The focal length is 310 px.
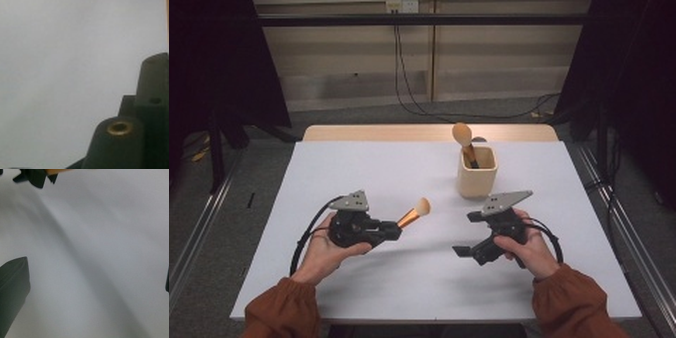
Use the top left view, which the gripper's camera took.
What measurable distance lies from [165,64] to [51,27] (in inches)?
5.81

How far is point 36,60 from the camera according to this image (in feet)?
0.670

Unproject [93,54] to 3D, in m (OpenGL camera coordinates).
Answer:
(0.006, 0.020, -0.209)

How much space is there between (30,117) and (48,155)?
25 mm

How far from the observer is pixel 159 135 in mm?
67

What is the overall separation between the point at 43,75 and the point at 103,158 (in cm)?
14.4

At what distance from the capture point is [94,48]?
211mm

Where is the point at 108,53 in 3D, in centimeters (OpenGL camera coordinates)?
(1.7, 2.1, -21.0)

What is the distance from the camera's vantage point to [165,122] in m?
0.066

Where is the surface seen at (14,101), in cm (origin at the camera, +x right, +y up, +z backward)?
(-3.7, -0.9, -18.7)

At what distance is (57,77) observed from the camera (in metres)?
0.198

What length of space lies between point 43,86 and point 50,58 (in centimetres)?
2.1

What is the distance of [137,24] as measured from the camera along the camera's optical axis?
0.227 meters

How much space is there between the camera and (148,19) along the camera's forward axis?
0.756ft

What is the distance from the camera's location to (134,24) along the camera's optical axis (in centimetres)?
22.6

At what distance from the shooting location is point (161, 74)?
0.080 metres
